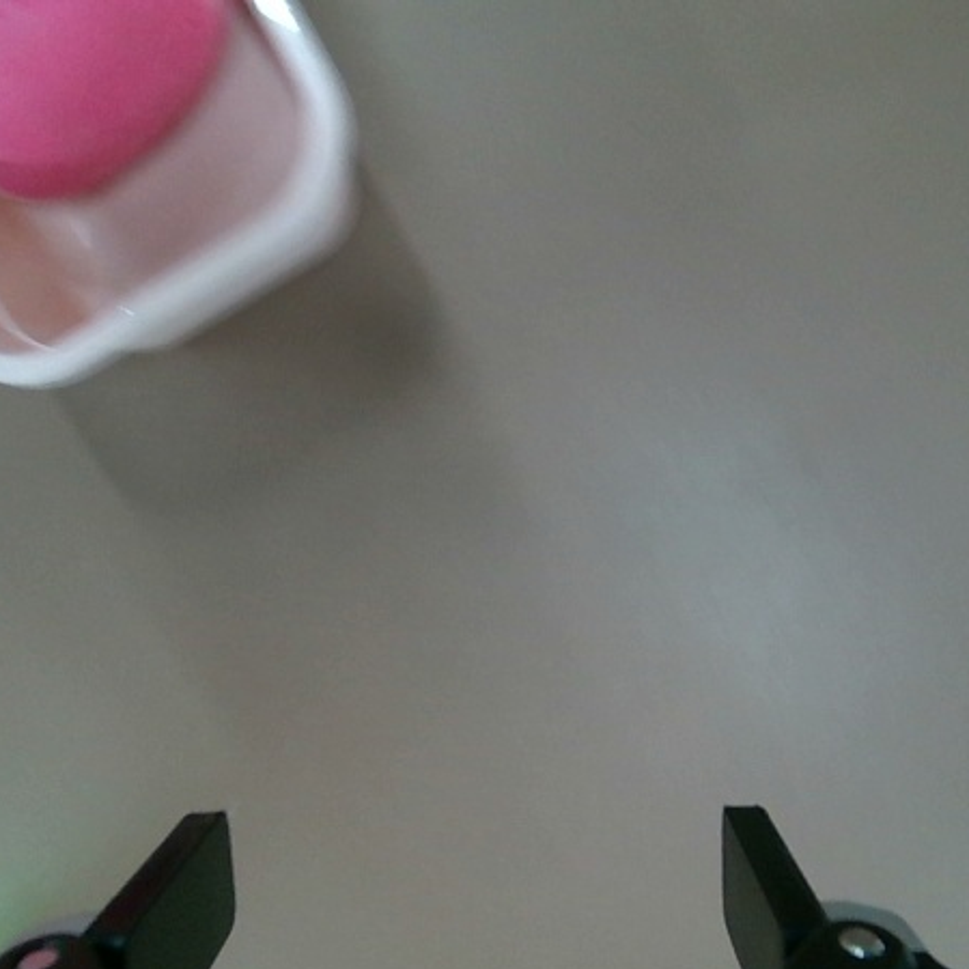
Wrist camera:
range to the bright pink toy from gripper tips - 17 in
